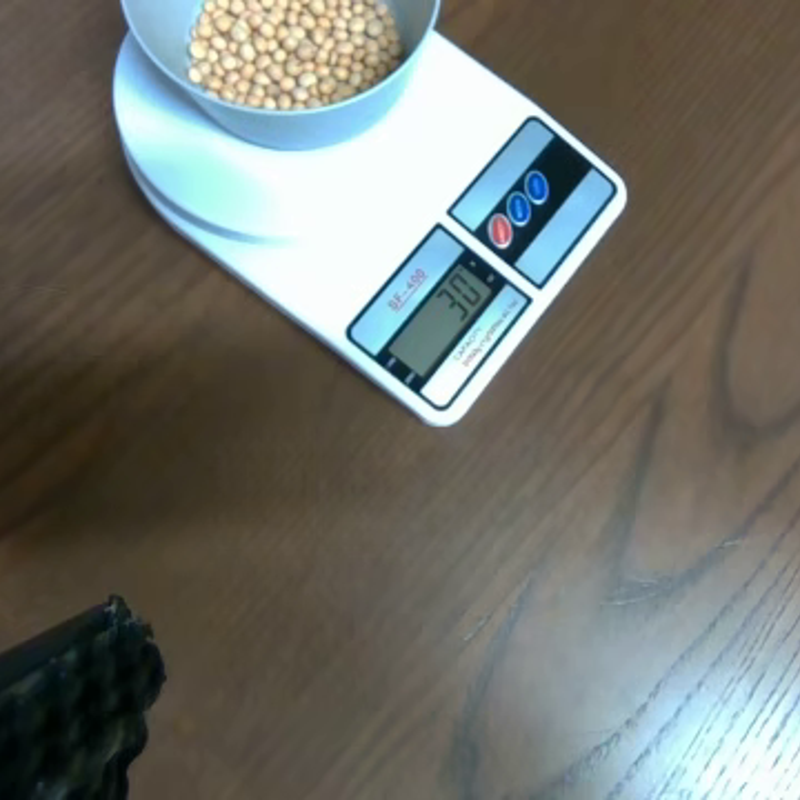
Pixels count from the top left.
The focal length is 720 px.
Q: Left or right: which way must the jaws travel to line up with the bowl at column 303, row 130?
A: Left, judging by the image.
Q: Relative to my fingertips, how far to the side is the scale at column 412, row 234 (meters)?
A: Roughly 0.038 meters to the left for the scale at column 412, row 234.
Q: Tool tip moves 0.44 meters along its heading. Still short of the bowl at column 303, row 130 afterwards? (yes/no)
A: No
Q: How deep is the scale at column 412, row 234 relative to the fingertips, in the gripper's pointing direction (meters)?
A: Around 0.251 meters forward.
